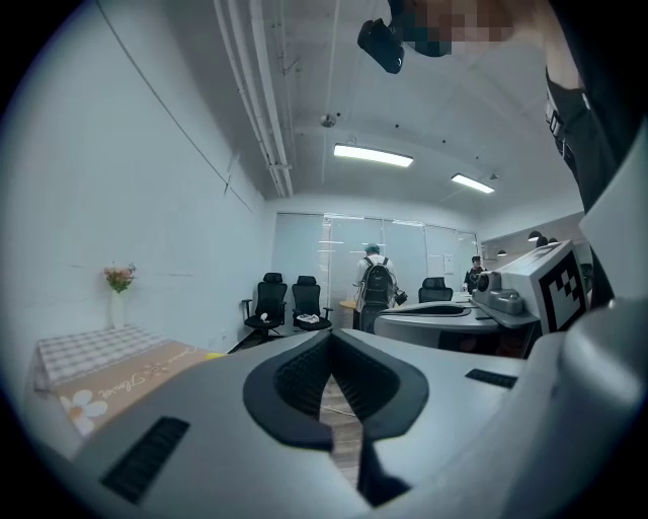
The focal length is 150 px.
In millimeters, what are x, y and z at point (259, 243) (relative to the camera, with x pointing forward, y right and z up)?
(2583, -1163, 259)

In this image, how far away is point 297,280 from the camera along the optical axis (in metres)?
2.627

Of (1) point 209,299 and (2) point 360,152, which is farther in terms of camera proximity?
(2) point 360,152

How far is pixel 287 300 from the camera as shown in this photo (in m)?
2.493

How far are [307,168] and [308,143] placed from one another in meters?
0.598

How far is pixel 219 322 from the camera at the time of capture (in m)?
1.397

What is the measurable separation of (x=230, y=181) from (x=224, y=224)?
19.54 inches

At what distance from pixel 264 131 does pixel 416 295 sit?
354.1 cm

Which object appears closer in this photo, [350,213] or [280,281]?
[280,281]

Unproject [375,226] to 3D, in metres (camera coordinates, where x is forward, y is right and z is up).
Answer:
(2.865, 0.950, 0.617)

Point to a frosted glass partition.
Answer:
[304, 253]

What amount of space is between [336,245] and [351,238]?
0.317m

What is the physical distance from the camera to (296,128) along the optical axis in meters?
1.989

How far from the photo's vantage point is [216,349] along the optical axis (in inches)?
50.28

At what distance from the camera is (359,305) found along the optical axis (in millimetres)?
1567

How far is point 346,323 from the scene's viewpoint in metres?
2.615

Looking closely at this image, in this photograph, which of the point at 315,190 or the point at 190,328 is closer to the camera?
the point at 190,328

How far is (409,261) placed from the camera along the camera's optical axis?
2833 mm
